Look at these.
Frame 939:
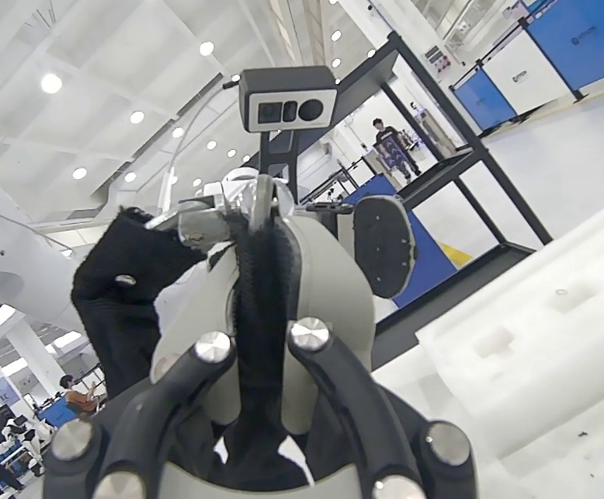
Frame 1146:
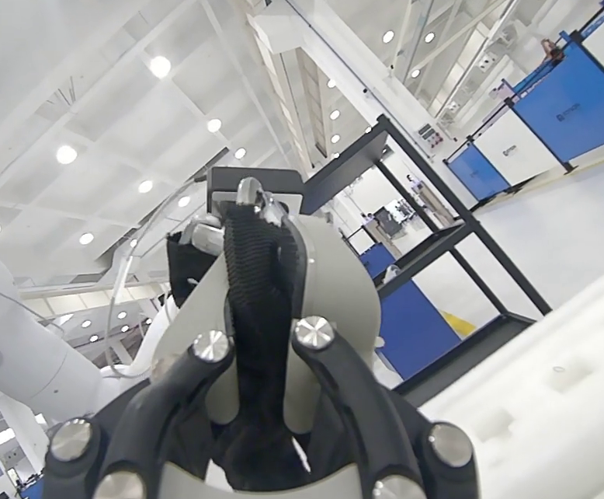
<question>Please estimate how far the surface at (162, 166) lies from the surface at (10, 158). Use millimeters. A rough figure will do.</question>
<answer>Best guess: 2128 mm.</answer>
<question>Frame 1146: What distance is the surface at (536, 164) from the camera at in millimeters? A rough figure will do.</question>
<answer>Depth: 3371 mm.</answer>
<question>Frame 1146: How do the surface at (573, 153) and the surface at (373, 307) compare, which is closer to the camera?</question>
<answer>Going with the surface at (373, 307).</answer>
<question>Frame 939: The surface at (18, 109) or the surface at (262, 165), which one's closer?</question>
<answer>That would be the surface at (262, 165).</answer>
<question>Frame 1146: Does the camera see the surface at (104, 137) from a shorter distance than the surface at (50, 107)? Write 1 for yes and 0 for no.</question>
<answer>0</answer>
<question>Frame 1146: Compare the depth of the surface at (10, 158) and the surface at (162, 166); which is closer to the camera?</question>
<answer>That would be the surface at (10, 158).</answer>
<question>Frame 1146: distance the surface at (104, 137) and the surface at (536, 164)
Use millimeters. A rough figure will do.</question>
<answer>Roughly 4766 mm.</answer>
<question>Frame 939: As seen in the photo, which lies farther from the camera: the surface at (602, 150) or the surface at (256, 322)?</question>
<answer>I think the surface at (602, 150).</answer>
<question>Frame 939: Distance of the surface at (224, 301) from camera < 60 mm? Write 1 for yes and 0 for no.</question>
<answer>0</answer>
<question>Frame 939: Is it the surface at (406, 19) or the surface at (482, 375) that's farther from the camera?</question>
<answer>The surface at (406, 19) is further away.</answer>
